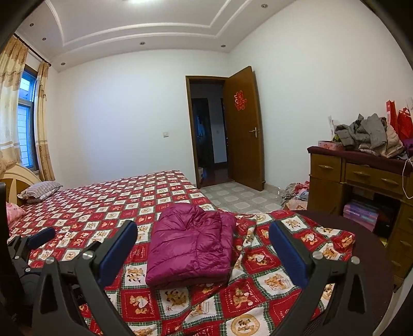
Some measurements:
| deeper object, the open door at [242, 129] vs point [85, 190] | the open door at [242, 129] |
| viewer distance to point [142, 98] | 210 cm |
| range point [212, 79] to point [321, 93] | 190 cm |
